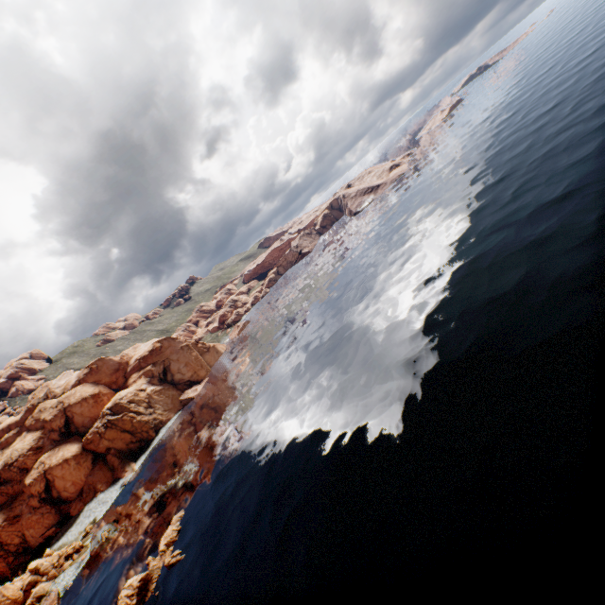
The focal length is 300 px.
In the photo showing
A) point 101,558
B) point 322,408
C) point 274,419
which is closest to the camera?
point 322,408

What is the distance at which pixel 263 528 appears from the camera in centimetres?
3200

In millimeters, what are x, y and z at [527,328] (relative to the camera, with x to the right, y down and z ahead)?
(20793, 2408, 28016)

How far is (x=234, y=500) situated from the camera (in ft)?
128

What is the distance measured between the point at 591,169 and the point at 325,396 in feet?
152

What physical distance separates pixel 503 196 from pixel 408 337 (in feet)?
105

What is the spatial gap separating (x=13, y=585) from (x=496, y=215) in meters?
107

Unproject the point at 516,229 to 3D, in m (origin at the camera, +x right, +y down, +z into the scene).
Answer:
(29.11, -9.96, 41.12)

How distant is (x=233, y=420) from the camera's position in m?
58.6

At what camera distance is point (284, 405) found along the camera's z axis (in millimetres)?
49281

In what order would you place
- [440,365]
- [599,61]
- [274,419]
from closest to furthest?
[440,365]
[274,419]
[599,61]

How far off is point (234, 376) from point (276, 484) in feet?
151

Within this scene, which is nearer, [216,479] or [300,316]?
[216,479]

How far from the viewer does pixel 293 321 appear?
7994 cm

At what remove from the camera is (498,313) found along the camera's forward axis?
105 feet

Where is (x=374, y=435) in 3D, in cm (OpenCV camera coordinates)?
(742, 1363, 3105)

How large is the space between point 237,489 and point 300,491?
12718mm

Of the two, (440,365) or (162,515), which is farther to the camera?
(162,515)

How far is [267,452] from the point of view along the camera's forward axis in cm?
4222

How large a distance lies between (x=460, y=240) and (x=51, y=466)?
110m

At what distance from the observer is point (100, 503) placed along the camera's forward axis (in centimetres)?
7356

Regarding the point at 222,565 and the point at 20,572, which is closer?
the point at 222,565

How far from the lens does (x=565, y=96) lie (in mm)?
65688
